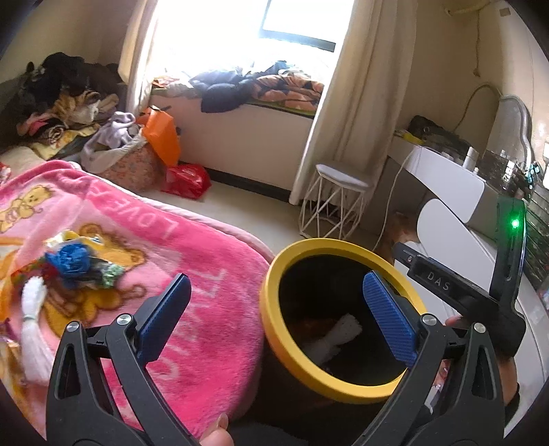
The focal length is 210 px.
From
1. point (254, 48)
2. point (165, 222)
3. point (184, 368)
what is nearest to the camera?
point (184, 368)

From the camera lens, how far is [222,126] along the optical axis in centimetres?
140.0

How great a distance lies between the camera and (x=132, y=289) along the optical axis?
212 mm

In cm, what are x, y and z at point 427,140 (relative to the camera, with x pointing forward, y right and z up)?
(93.1, 88.8, 45.4)

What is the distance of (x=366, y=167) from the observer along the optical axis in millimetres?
1256

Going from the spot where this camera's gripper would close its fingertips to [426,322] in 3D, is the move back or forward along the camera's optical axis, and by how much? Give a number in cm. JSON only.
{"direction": "back", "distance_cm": 6.9}

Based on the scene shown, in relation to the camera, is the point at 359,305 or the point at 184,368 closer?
the point at 184,368

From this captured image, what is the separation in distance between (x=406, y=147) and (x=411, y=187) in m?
0.41

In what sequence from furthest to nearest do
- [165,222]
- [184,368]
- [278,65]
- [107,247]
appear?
[278,65], [165,222], [107,247], [184,368]

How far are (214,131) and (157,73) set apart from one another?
3.015 feet

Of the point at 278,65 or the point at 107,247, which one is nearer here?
the point at 107,247

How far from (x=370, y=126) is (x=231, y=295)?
4.152 feet

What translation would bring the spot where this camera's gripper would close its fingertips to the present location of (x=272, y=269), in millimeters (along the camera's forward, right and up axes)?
(130, -2, -29)

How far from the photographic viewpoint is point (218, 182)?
1641 mm

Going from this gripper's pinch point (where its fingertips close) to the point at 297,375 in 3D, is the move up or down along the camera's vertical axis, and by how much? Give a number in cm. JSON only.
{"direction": "down", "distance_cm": 11.4}

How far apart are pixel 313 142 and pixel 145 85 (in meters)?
1.46

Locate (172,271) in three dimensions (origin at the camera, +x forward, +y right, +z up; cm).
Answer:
(26.6, -14.2, -7.4)

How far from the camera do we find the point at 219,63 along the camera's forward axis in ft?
4.83

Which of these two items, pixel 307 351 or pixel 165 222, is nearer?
pixel 165 222

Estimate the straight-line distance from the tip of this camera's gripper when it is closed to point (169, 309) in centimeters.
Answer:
6.8

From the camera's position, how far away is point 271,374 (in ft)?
0.70

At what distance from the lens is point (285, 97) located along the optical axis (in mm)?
1220

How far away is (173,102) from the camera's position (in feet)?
4.46

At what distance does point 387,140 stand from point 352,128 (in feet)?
0.79

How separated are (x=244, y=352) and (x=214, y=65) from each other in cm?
199.1

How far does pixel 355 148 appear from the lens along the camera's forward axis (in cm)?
121.7

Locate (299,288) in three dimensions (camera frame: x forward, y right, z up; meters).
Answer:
(0.340, 0.043, -0.118)
